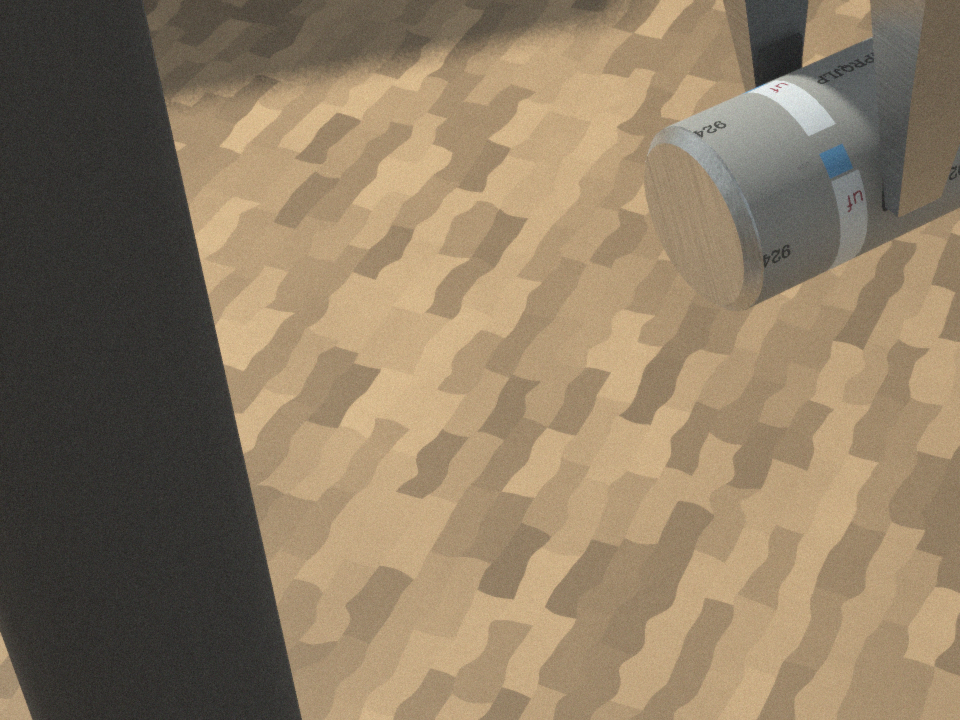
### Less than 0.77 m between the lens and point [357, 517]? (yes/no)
No

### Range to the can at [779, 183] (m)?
0.758 m

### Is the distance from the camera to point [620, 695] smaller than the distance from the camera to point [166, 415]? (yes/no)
No

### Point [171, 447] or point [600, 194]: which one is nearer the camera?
Point [171, 447]

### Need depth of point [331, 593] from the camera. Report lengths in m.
1.086 m

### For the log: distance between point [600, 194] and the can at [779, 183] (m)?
0.588 m

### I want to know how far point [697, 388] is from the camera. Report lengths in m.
1.210 m

